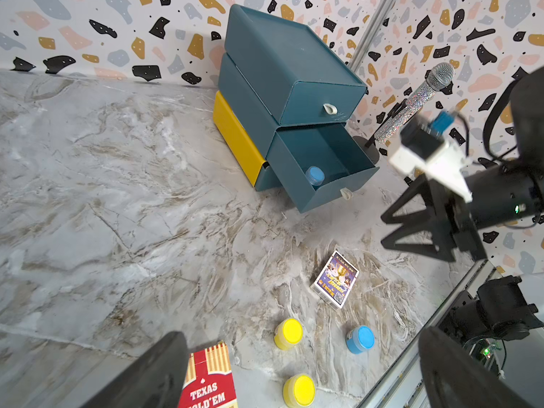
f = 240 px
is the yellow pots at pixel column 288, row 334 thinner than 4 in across yes
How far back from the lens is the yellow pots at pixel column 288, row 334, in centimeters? 32.8
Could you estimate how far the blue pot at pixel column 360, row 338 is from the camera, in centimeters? 37.1
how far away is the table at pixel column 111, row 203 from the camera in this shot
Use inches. 14.0
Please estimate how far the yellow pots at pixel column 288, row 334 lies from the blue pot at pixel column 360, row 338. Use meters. 0.119
